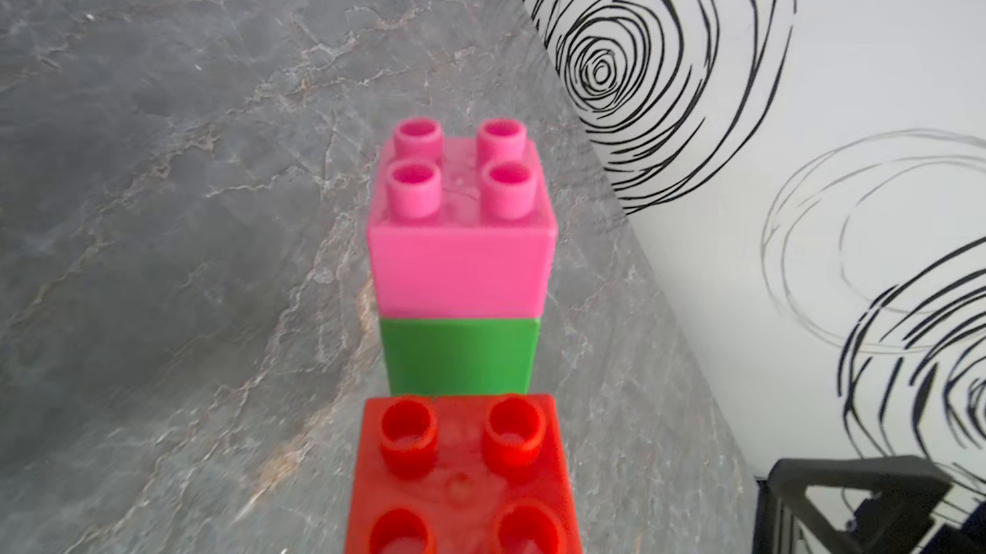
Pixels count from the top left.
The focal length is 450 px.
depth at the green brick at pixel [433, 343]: 8.8 cm.
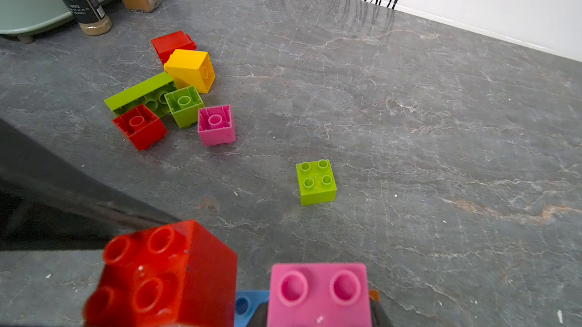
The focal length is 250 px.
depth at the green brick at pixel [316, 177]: 21.9 cm.
